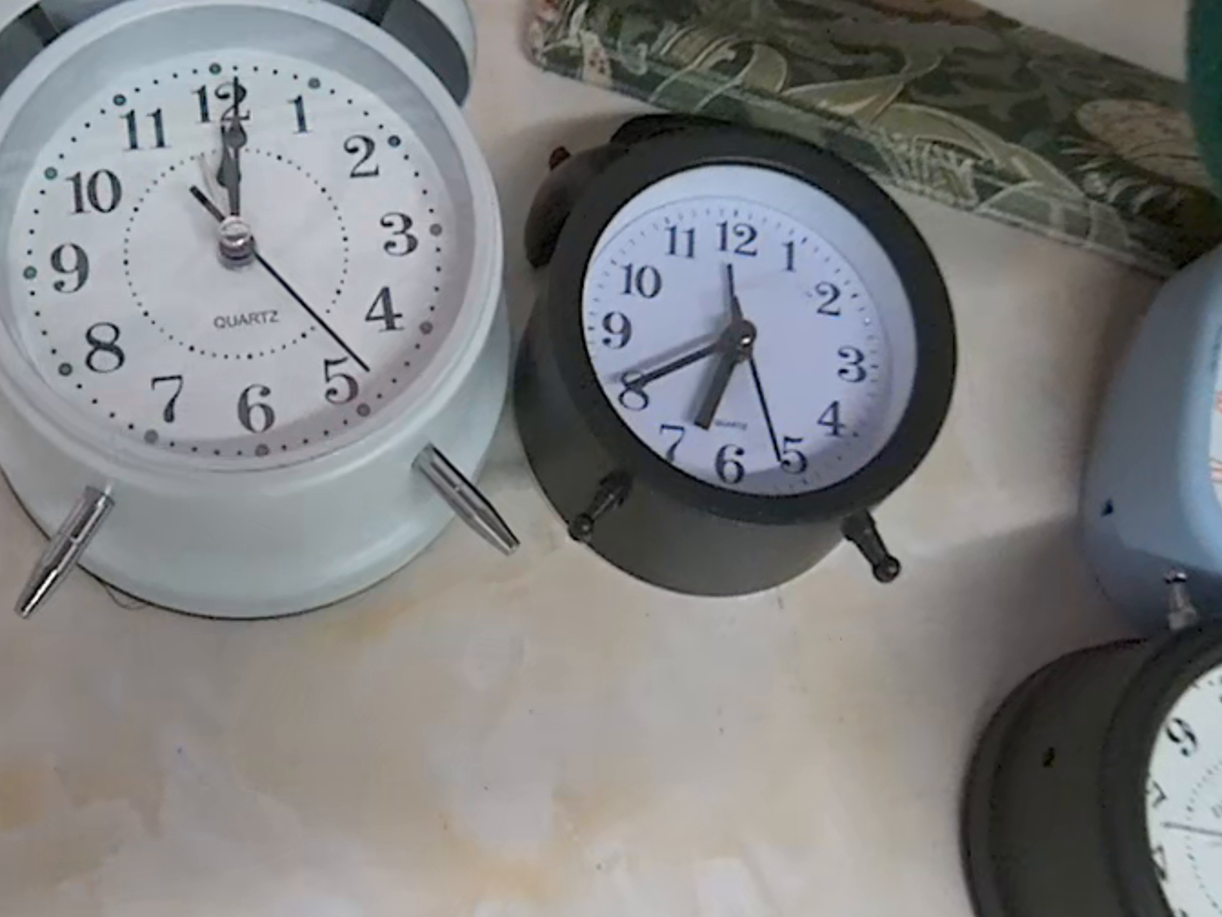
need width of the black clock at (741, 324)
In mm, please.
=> 89 millimetres
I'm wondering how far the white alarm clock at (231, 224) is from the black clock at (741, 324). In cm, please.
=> 10.6 centimetres
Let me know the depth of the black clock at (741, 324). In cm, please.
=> 25.5 centimetres
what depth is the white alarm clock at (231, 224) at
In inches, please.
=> 9.1 inches
